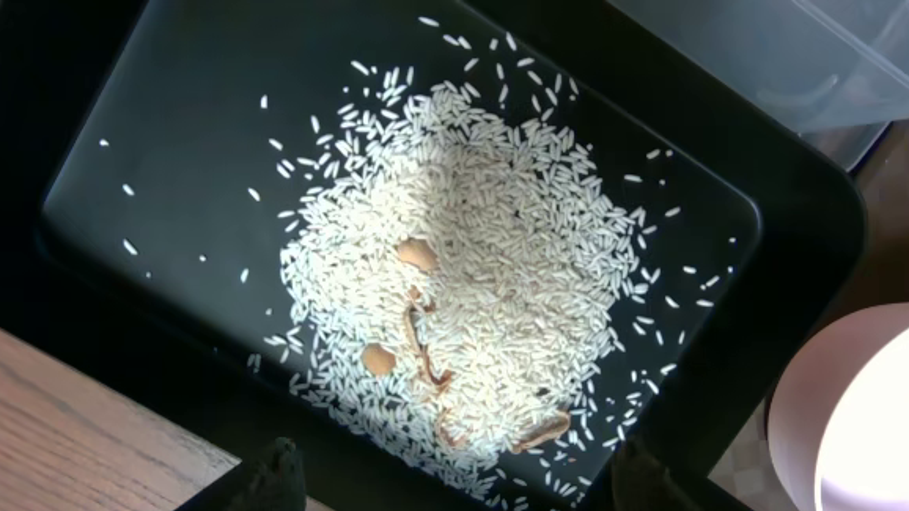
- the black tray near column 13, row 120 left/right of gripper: left
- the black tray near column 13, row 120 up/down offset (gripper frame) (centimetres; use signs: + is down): -4.7
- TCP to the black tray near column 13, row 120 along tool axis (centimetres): 10.4
